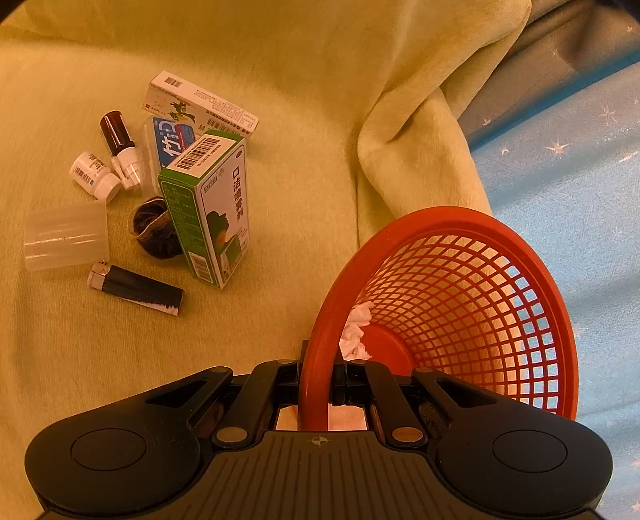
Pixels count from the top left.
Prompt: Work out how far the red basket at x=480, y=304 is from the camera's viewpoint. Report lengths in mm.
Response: 166 mm

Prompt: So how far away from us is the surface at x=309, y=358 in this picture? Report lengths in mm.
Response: 92 mm

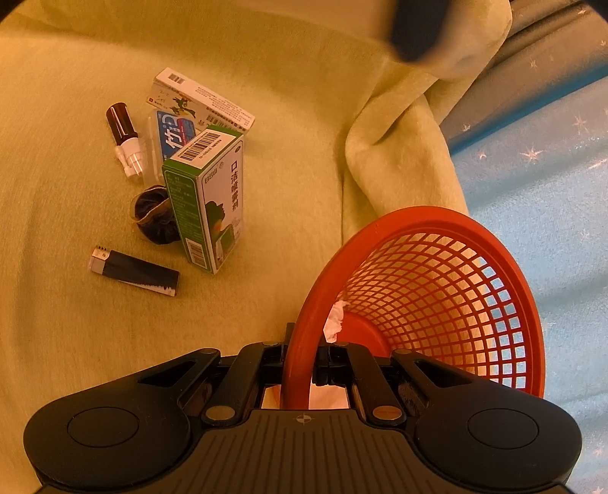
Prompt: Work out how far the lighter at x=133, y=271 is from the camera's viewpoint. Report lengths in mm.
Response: 170 mm

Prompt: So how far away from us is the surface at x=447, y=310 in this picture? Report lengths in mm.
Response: 175 mm

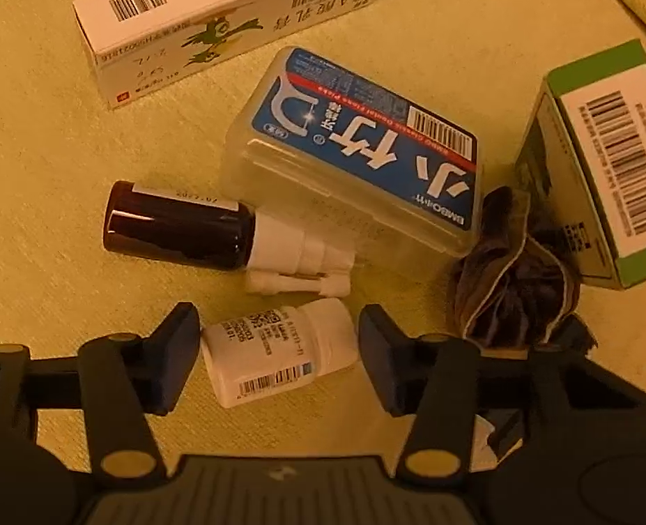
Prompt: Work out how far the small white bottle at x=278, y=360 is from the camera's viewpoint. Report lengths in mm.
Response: 131 mm

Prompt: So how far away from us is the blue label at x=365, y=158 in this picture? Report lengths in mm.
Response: 128 mm

